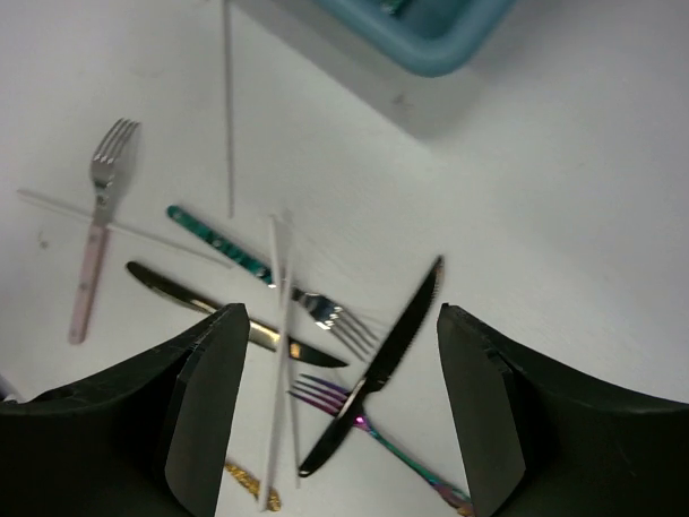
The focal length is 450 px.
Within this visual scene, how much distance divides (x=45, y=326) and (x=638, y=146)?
53.1 centimetres

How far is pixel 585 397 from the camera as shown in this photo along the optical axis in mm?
70

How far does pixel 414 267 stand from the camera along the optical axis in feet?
1.157

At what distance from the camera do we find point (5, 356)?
43.5 cm

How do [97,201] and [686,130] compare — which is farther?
[97,201]

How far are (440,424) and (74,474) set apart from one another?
33.3 centimetres

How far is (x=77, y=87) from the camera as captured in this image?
0.405m

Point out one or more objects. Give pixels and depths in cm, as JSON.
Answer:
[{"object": "teal-handled fork", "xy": [225, 248], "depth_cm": 37.6}, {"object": "dark knife", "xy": [198, 304], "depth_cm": 38.8}, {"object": "iridescent fork", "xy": [390, 447], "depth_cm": 35.9}, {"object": "black knife", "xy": [378, 378], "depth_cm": 36.0}]

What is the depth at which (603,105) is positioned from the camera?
1.053 feet

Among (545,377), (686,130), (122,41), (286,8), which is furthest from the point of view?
(122,41)

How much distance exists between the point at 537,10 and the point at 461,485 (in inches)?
14.53

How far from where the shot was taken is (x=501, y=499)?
0.292 feet

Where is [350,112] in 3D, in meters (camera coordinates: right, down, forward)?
(0.005, -0.118, 0.357)

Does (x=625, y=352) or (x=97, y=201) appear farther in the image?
(x=97, y=201)

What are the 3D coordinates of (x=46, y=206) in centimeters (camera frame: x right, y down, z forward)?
(-28.3, -4.9, 41.6)

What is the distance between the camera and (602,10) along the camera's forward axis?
318 mm

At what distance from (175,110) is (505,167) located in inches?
11.08

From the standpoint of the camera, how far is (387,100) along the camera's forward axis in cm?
35.1
